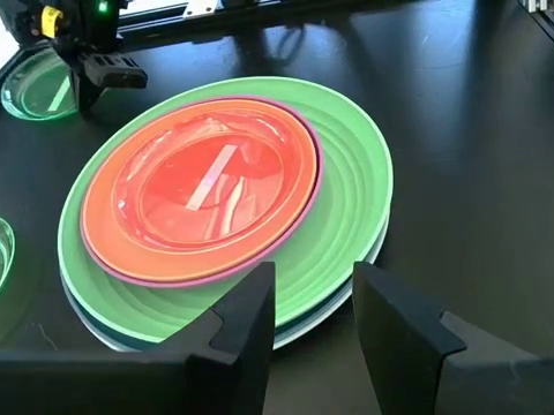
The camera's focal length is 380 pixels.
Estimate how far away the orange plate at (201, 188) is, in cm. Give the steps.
Physical size ≈ 18.3 cm
Opposite edges: (88, 246), (309, 136)
Apparent size = √((309 - 88)² + (246 - 136)²) = 247 px
Depth = focal length · physical size / apparent size = 380 · 18.3 / 247 = 28.2 cm
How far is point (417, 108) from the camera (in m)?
0.36
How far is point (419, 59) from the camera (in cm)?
40.7
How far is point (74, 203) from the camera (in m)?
0.30
